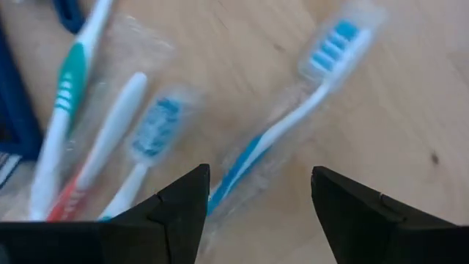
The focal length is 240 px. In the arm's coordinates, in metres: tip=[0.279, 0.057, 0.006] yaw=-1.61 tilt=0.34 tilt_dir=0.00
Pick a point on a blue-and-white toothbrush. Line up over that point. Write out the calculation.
Blue-and-white toothbrush: at (293, 121)
Going straight down, the gripper lands at: (256, 167)
Gap right in the image ≈ 0.019 m
Gap up in the image ≈ 0.024 m
Image right, in the arm's axes = (cos(yaw), sin(yaw)) = (cos(-1.61), sin(-1.61)) = (-0.039, -0.999)
Image up, in the arm's axes = (-sin(yaw), cos(yaw)) = (0.999, -0.039)
Move = gap right * image right + gap up * image up = 0.019 * (-0.039, -0.999) + 0.024 * (0.999, -0.039) = (0.023, -0.020) m
Goal = tip + move = (0.279, 0.057) + (0.023, -0.020) = (0.302, 0.037) m
Length of the move = sqrt(0.023^2 + (-0.020)^2) = 0.030 m
Lined up to begin with (within 0.02 m)? 0.030 >= 0.02, so no
